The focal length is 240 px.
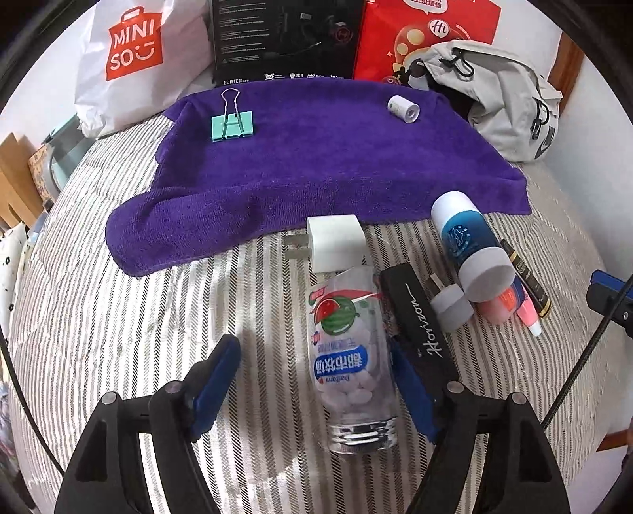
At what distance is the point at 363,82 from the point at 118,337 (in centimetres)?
36.5

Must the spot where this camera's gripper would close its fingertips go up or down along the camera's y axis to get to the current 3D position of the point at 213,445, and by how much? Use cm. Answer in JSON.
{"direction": "down", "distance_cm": 5.2}

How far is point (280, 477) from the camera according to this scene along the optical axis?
0.290 ft

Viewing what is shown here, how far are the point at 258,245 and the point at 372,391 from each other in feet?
0.36

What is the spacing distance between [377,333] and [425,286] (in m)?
0.07

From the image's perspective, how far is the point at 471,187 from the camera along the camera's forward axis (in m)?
0.15

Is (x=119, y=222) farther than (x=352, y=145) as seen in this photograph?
No

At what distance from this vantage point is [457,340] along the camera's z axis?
0.420 ft

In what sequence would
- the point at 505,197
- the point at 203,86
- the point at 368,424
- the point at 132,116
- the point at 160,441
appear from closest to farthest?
1. the point at 160,441
2. the point at 368,424
3. the point at 505,197
4. the point at 132,116
5. the point at 203,86

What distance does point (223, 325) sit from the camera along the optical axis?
4.95 inches

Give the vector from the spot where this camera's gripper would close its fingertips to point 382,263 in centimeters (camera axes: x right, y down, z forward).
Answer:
(4.5, -4.1, 2.0)

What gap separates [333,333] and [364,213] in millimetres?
88

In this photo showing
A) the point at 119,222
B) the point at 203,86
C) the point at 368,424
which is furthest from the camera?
the point at 203,86

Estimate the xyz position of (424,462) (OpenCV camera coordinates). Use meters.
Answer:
(0.061, 0.103, 0.092)

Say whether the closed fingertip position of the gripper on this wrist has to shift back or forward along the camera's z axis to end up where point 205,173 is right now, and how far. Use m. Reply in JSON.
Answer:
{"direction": "forward", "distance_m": 0.043}

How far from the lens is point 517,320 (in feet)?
0.45

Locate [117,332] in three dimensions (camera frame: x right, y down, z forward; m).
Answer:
(-0.126, 0.038, 0.115)

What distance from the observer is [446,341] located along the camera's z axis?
0.13 m

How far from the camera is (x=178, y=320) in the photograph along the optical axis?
4.89 inches

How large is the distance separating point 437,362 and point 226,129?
25.4cm

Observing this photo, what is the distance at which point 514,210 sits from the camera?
0.611ft

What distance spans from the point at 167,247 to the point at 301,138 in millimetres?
156

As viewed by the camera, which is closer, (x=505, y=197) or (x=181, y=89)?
(x=505, y=197)

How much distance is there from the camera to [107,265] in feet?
0.45

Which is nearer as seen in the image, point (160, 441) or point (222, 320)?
point (160, 441)

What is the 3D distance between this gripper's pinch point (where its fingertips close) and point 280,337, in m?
0.02

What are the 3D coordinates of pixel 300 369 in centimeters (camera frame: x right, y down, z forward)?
(-0.6, 4.9, 11.7)
